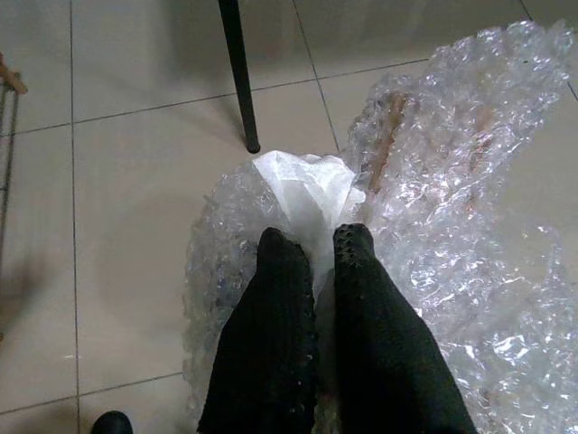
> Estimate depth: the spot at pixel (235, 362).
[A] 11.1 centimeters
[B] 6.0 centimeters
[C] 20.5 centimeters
B
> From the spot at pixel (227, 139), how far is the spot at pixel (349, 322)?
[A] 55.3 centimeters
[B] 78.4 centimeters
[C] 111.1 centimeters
B
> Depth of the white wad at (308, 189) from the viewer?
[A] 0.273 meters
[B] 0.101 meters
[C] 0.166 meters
B
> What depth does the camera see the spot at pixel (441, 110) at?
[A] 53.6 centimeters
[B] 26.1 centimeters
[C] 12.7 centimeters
C
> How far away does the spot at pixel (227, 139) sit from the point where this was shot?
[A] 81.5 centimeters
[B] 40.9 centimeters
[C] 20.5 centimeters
A
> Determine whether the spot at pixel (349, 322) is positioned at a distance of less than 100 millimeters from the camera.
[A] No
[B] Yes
B
